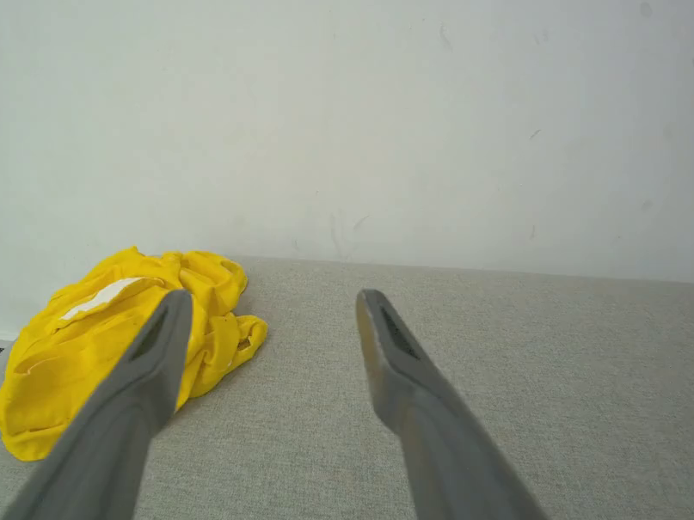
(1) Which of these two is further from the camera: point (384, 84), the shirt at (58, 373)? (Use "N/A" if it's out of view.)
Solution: Point (384, 84).
